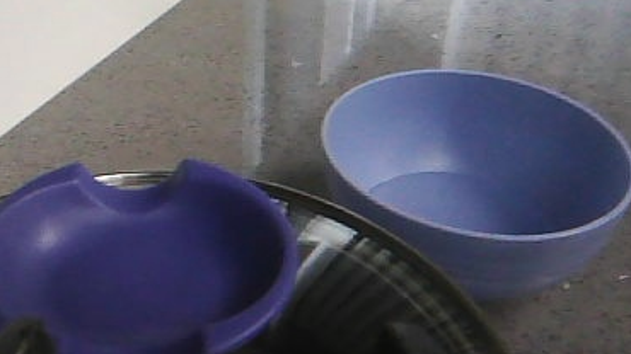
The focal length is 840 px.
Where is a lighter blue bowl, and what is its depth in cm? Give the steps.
Location: (500, 176)
Opposite edges: (364, 85), (598, 249)
Size in pixels = sqrt((598 - 364)^2 + (249 - 85)^2) = 286 px
Actual size ≈ 14.8 cm
Distance = focal length * actual size / size in pixels = 840 * 14.8 / 286 = 43.5 cm
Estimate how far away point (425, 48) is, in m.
0.642
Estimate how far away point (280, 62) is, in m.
0.620
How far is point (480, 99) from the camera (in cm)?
47.8
